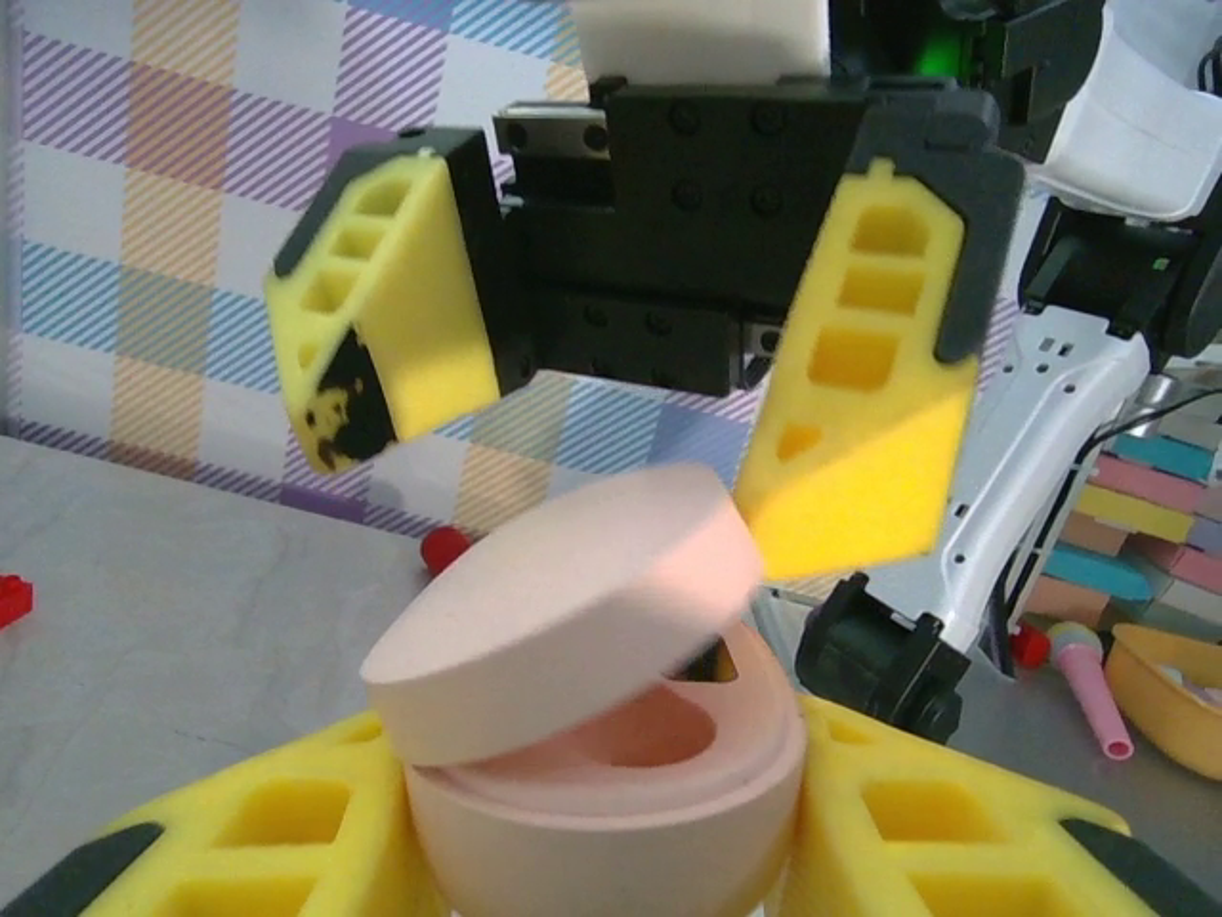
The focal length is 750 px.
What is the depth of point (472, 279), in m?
0.161
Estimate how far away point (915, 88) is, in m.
0.142
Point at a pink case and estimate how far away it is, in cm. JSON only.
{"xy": [602, 812], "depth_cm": 5.9}
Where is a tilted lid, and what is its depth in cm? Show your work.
Pixel: (554, 612)
Endpoints: (382, 716), (738, 512)
Size in the image = sqrt((738 - 382)^2 + (716 - 512)^2) = 410 px
True size ≈ 3.8 cm
Distance = focal length * true size / size in the image = 750 * 3.8 / 410 = 7.0 cm
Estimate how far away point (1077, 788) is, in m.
0.572
